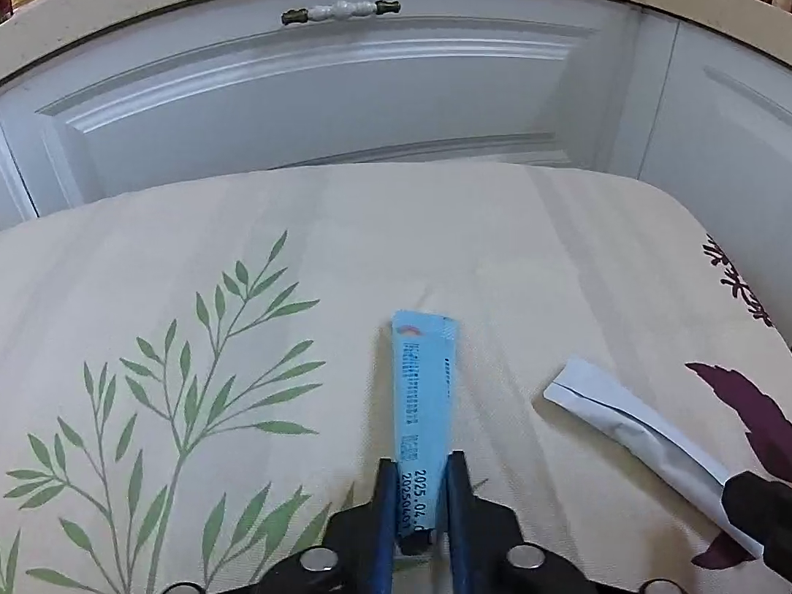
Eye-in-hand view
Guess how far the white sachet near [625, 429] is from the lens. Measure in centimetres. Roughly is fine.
13 centimetres
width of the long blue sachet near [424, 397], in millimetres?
17 millimetres
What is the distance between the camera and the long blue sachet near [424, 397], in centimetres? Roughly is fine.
13 centimetres
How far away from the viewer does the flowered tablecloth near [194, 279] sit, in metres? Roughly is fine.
0.18 metres
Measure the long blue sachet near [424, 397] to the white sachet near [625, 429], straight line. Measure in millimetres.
64 millimetres
